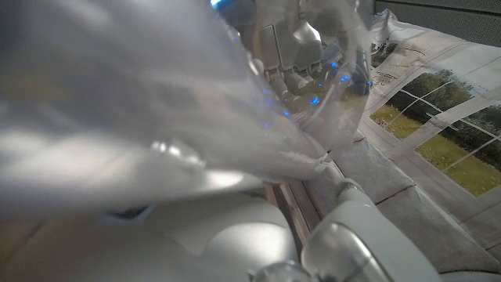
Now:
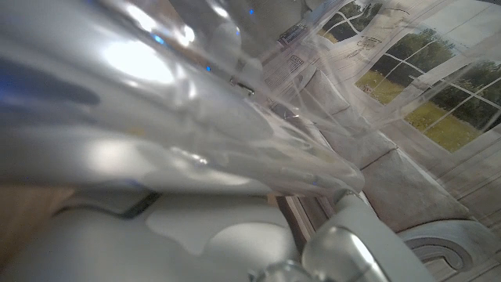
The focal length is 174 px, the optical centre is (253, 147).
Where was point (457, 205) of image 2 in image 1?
[486, 256]
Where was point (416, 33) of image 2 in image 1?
[433, 73]
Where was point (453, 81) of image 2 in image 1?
[474, 121]
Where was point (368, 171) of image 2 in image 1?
[383, 206]
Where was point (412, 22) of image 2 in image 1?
[427, 62]
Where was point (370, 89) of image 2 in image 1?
[386, 123]
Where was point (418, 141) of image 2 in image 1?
[438, 180]
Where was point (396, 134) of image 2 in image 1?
[414, 170]
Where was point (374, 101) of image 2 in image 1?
[390, 135]
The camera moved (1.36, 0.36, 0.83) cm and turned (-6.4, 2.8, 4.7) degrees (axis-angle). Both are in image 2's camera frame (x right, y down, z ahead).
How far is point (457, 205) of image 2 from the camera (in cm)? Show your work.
In image 1: (486, 256)
Lens distortion: small, but non-square pixels can throw off triangulation
Depth ≈ 39.0 cm
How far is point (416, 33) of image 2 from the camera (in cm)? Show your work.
In image 1: (433, 73)
Lens distortion: small, but non-square pixels can throw off triangulation
Depth ≈ 56.4 cm
